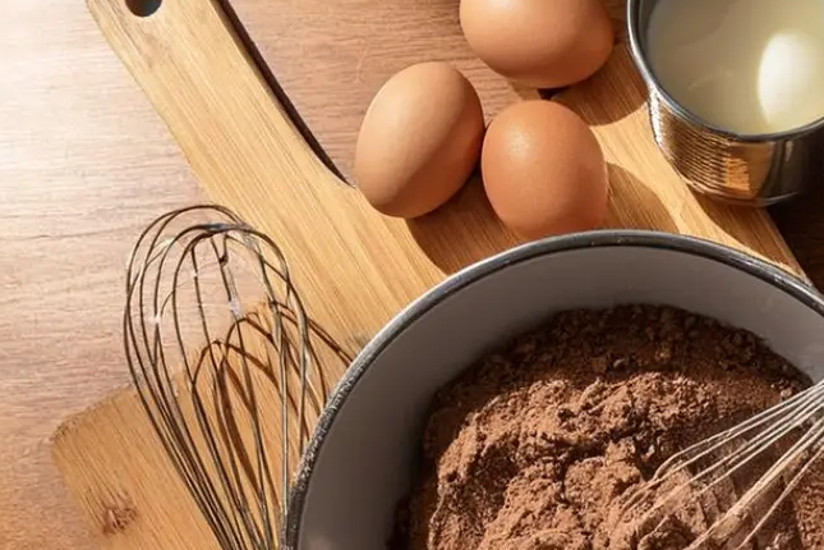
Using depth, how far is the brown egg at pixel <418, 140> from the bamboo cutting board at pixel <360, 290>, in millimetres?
I'd say 60 mm.
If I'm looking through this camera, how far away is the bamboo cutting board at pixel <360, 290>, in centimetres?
Depth: 65.3 cm.
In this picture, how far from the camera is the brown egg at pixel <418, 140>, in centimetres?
About 62.6 cm.
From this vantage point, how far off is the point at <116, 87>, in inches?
It's about 27.2 in away.
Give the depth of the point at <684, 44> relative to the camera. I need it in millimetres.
Around 638 mm.
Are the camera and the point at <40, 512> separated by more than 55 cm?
Yes
